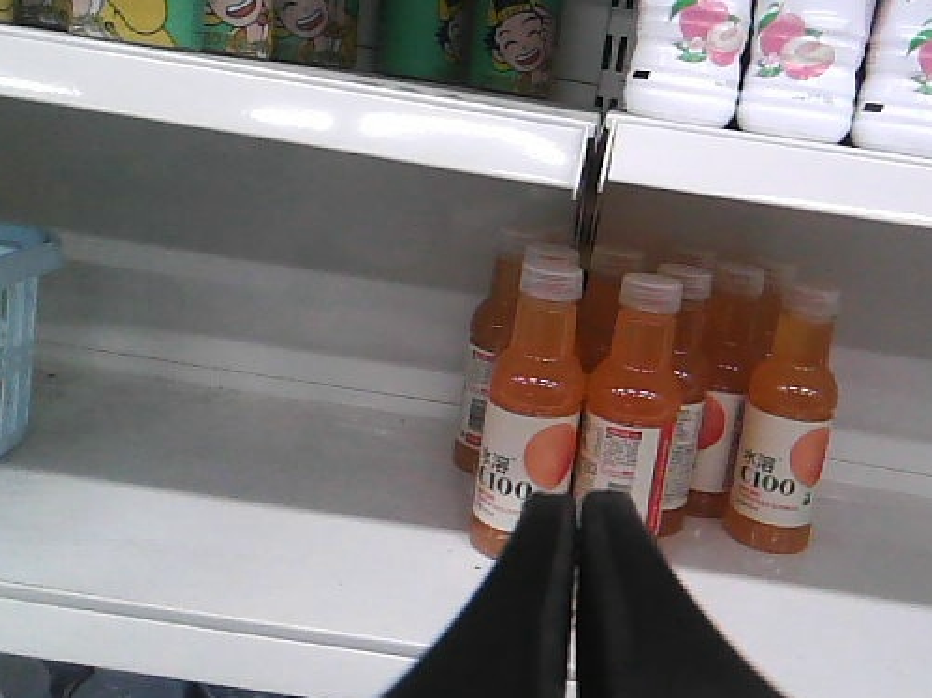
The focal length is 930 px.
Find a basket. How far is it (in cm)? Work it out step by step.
Pixel: (17, 251)
Edge pixels: (22, 227), (22, 438)
Size in the image = 438 - 227 = 211 px
Real size ≈ 14.9 cm
Distance = focal length · real size / size in the image = 930 · 14.9 / 211 = 65.7 cm
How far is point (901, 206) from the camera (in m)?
0.42
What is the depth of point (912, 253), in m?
0.79
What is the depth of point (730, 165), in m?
0.42
